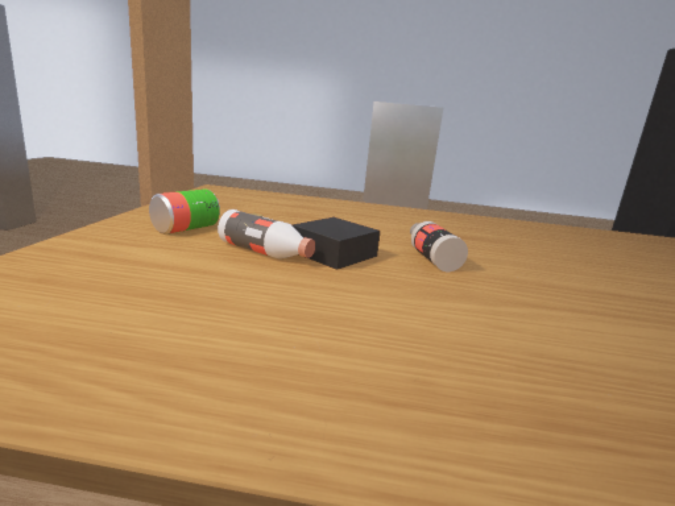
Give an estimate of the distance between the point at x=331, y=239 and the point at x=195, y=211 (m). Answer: 0.280 m
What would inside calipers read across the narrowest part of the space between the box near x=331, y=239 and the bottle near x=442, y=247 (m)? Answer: 0.073 m
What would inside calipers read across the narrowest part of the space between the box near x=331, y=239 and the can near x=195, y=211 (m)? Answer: 0.181 m
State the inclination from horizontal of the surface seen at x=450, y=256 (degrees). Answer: 90°
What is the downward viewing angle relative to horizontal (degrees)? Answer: 19°
